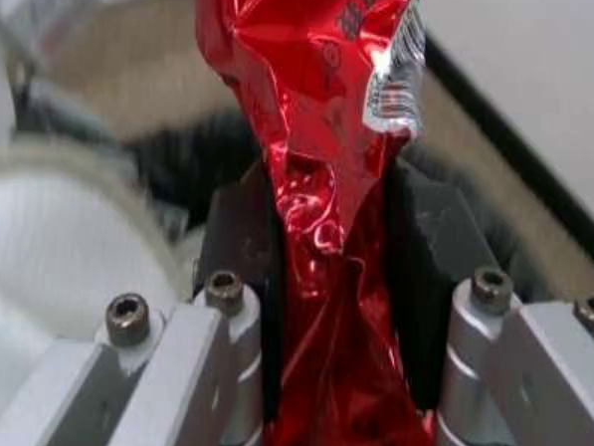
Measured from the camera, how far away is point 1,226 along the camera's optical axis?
16.3cm

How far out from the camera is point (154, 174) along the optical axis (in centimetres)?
24.2

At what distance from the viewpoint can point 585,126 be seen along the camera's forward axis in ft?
2.651

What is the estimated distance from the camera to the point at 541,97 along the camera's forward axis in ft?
2.795

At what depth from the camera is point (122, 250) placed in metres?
0.200

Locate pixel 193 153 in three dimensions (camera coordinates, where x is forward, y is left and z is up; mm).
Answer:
(242, 52, 26)

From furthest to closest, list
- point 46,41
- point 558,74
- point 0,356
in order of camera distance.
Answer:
point 558,74 > point 46,41 > point 0,356

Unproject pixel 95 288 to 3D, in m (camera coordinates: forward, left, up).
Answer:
(0.187, 0.078, -0.019)

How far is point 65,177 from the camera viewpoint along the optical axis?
184mm

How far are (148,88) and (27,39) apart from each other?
0.662m

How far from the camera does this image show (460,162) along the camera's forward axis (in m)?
0.918

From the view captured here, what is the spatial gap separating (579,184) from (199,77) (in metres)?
0.683

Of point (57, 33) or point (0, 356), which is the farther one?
point (57, 33)

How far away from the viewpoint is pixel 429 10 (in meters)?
0.980

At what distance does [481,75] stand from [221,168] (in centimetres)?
81.5

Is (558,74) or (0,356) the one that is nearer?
(0,356)

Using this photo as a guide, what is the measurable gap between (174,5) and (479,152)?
0.639 meters
